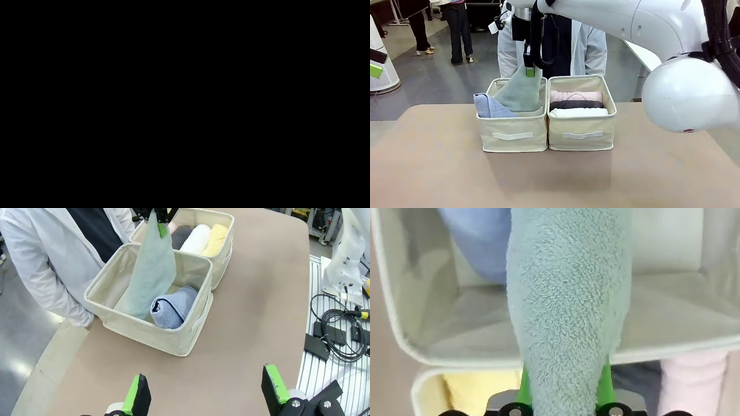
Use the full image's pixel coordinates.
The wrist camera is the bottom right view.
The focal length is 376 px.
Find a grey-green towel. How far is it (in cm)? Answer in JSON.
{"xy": [571, 265], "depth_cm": 12.5}
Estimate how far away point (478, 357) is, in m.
0.255
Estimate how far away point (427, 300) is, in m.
0.302
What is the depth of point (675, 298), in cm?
31.1
